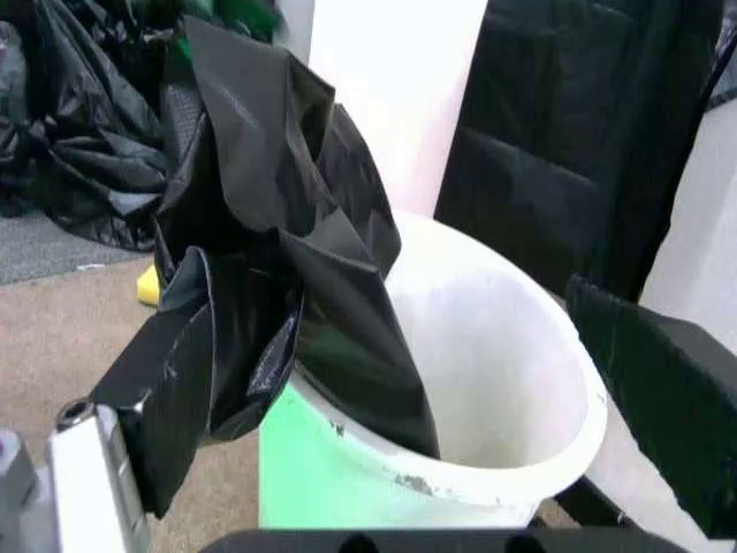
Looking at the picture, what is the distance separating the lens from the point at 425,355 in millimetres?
415

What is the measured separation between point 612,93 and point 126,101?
828 millimetres

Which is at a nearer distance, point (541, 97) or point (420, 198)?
point (541, 97)

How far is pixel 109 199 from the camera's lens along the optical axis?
29.33 inches

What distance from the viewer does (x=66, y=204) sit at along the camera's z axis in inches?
28.50

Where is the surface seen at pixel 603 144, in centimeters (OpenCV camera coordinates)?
(25.2, -10.7, 39.1)

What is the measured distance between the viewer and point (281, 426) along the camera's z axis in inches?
8.92

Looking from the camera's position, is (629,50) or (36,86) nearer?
(629,50)

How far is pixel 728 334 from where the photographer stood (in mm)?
387

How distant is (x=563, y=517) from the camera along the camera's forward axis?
52.1cm

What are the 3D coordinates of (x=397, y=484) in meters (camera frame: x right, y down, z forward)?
(0.016, 0.075, 0.183)

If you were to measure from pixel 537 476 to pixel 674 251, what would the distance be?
35.9 cm

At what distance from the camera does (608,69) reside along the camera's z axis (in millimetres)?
380

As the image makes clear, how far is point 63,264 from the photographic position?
0.652 m

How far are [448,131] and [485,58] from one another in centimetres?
14.3

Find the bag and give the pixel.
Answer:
(278,254)

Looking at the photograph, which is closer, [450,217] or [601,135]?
[601,135]

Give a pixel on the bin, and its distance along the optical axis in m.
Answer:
(484,391), 0.373 m

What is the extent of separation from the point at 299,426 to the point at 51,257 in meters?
0.695
